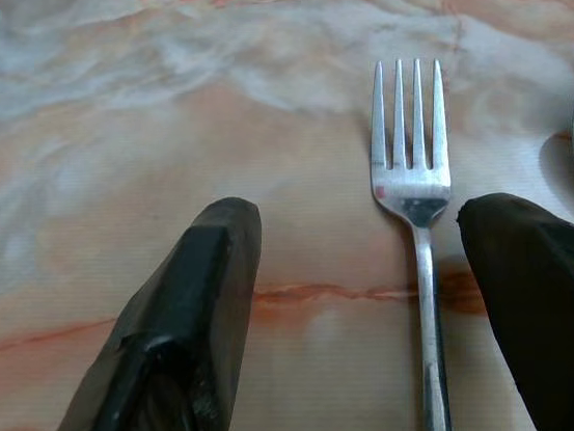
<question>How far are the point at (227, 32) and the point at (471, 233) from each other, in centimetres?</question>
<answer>13.0</answer>
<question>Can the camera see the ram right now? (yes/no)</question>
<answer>No.</answer>
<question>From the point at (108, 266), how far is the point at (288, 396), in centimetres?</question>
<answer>6.2</answer>
